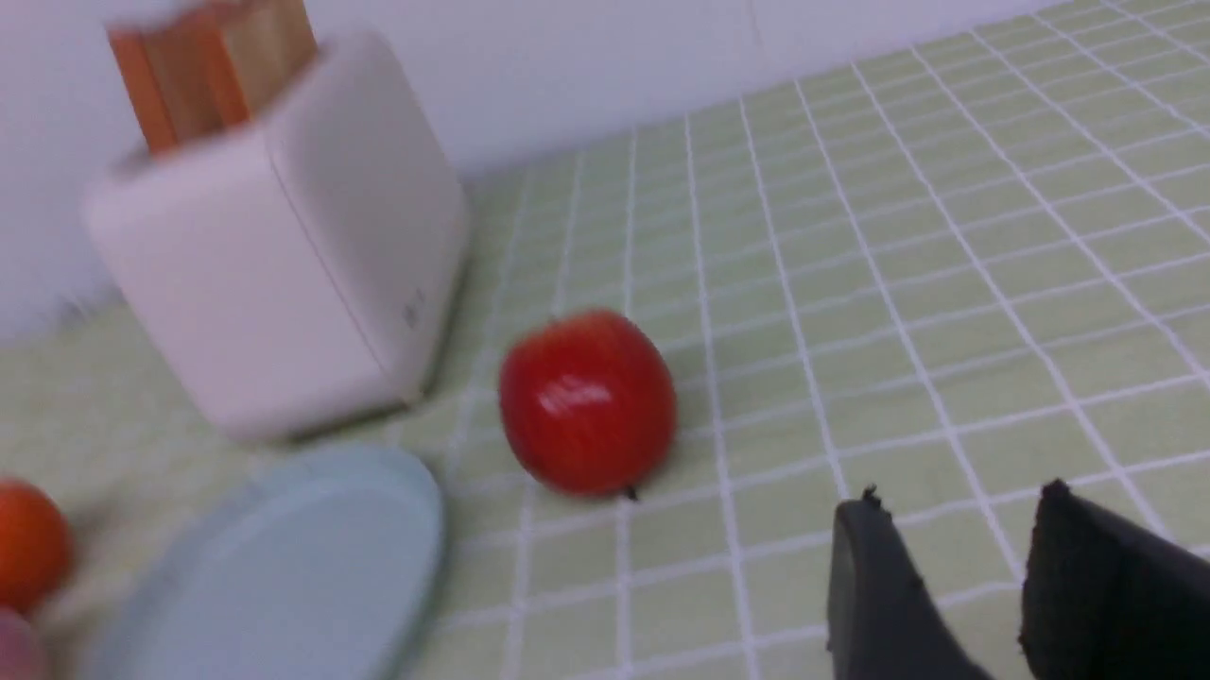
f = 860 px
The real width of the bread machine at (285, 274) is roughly 17 cm.
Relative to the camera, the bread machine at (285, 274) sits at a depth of 44 cm.
